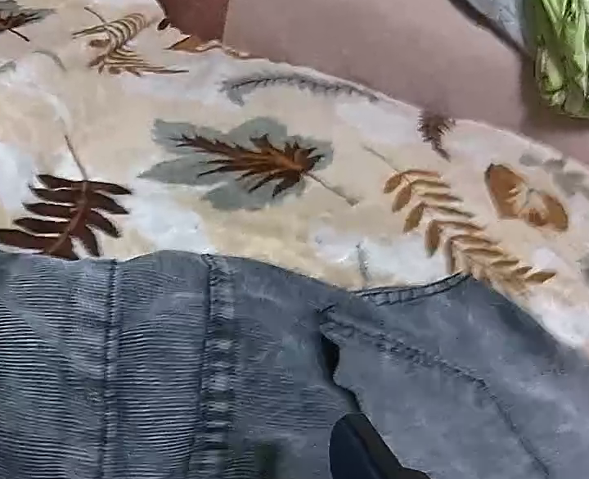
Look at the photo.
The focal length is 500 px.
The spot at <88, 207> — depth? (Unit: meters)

0.257m

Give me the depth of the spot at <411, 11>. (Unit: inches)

24.0in

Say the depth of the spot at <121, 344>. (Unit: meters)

0.154m

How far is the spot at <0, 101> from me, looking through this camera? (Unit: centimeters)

23.7cm

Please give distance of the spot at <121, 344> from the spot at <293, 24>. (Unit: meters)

0.545m

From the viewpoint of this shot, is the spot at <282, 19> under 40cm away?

nope

